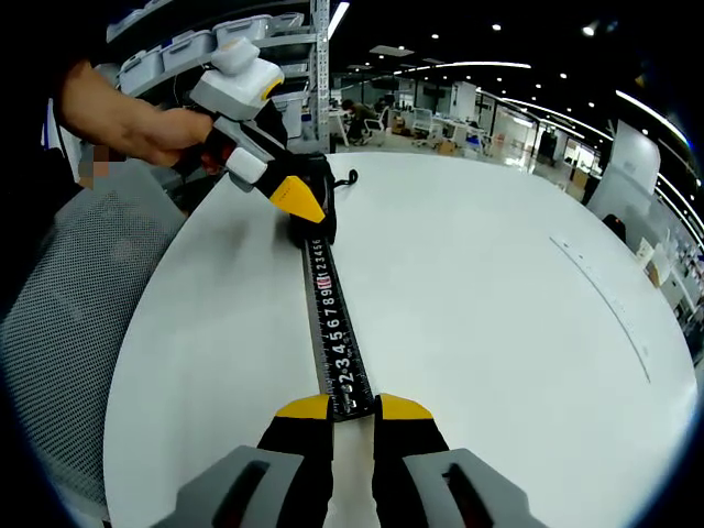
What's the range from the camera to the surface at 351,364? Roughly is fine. 13 centimetres
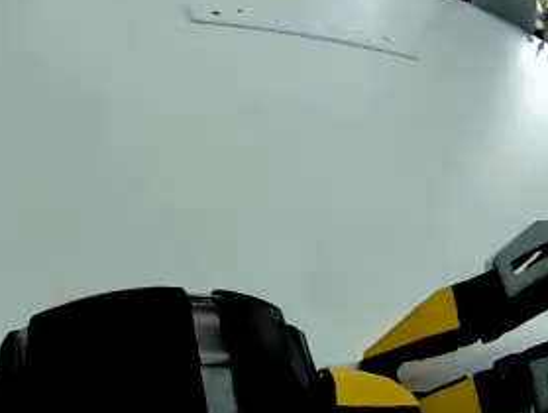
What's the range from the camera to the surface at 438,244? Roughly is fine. 27 centimetres
